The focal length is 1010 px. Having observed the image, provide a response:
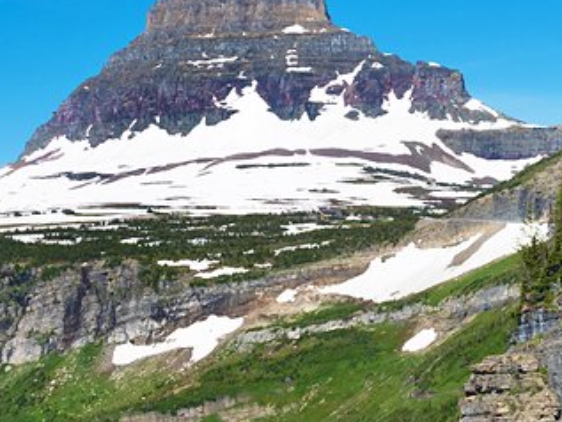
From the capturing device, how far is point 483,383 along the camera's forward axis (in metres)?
45.9

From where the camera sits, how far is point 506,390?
44.0 metres

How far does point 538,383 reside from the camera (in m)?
42.9

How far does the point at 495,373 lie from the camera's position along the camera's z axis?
45574 mm

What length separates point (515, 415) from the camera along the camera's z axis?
139 ft

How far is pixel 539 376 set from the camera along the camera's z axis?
1700 inches

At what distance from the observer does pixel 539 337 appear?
160 feet

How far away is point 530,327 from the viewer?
72586 millimetres

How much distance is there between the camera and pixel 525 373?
4383cm
